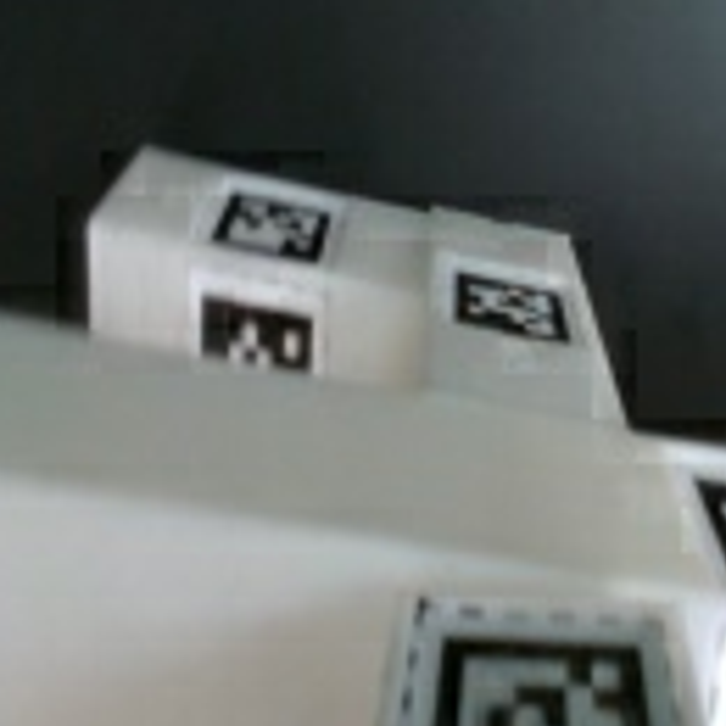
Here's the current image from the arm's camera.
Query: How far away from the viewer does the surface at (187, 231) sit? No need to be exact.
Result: 0.17 m
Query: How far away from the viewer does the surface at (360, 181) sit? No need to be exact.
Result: 0.19 m
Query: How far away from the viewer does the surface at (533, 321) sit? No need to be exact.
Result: 0.15 m
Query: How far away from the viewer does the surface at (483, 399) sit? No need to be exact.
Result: 0.13 m
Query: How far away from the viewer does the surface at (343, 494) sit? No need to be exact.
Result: 0.11 m
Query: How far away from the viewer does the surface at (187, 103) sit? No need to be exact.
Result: 0.19 m
